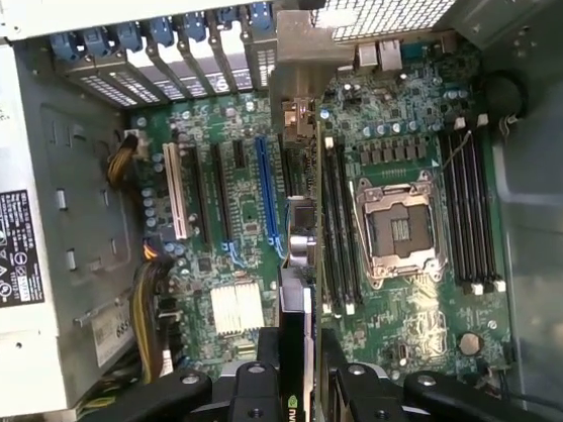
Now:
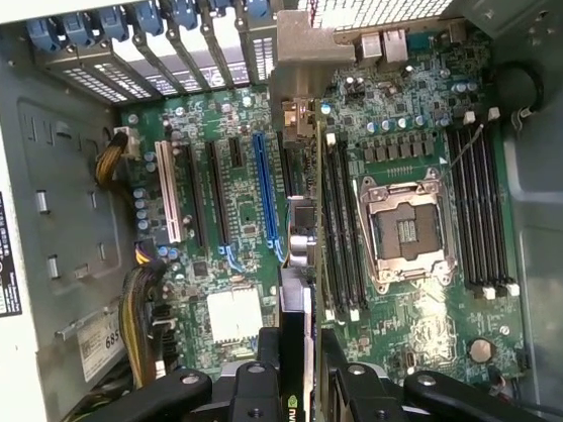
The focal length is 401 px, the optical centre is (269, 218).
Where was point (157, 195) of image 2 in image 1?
[164, 194]
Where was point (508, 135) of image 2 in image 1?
[497, 140]
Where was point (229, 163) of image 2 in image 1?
[233, 164]
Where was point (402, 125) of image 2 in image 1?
[397, 130]
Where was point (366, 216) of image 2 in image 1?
[362, 215]
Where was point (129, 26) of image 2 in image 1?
[143, 38]
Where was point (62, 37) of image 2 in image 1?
[81, 48]
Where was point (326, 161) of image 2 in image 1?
[325, 162]
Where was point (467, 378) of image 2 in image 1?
[457, 369]
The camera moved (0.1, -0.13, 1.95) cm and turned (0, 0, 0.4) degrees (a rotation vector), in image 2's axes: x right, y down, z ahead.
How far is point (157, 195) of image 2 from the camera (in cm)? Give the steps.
In image 1: (164, 194)
Lens distortion: small
Without the rotation = (164, 194) rotated by (0, 0, -0.4) degrees = (164, 195)
Shift in x = 164 − 157 = 7 px, too small to triangulate
Estimated depth ≈ 34.3 cm
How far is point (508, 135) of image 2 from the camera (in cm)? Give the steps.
In image 1: (497, 140)
Lens distortion: small
Without the rotation = (497, 140) rotated by (0, 0, -0.4) degrees = (496, 138)
Shift in x = 496 − 508 = -12 px
Pixels from centre = 496 − 269 = 227 px
Depth = (focal length × move right − pixels from centre × move ahead) ÷ shift = (401 × 0.1 − 227 × 1.95) ÷ (-12) = (40.1 − 442.65) ÷ (-12) = -402.55 ÷ (-12) = 33.5 cm
